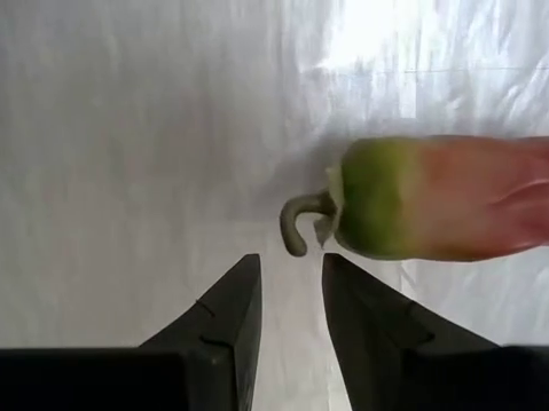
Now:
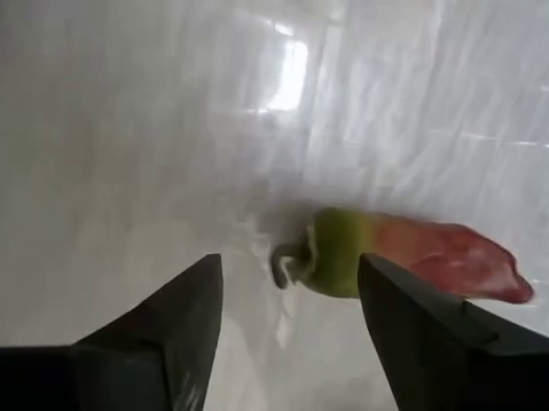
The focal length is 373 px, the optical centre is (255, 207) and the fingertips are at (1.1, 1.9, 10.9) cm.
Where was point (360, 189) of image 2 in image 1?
[453, 126]
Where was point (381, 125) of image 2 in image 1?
[473, 31]
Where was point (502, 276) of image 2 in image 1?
out of view
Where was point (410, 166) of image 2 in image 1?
[530, 78]
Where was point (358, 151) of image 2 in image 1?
[445, 79]
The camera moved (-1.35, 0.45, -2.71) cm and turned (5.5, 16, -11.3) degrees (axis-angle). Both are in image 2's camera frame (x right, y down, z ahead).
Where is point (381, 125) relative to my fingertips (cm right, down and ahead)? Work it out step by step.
In image 1: (473, 31)
Lens distortion: small, but the point shifts too little to triangulate reliably
Depth by eye ≈ 16.3 cm
Right of the camera = (x − centre x) × depth / focal length = (381 − 255) × 16.3 / 373 = 5.5 cm
Down from the camera = (y − centre y) × depth / focal length = (125 − 207) × 16.3 / 373 = -3.6 cm
From the fingertips = (right, down, depth) − fingertips = (5.5, -3.6, 16.3) − (1.1, 1.9, 10.9) = (4.4, -5.5, 5.4) cm
Between the fingers? no
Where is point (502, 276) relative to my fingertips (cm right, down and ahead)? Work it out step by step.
In image 1: out of view, so can't triangulate
Depth by eye ≈ 16.8 cm
Right of the camera ≈ 11.3 cm
Down from the camera ≈ 3.1 cm
From the fingertips = (right, down, depth) − fingertips = (11.3, 3.1, 16.8) − (1.1, 1.9, 10.9) = (10.2, 1.2, 5.9) cm
Between the fingers? no
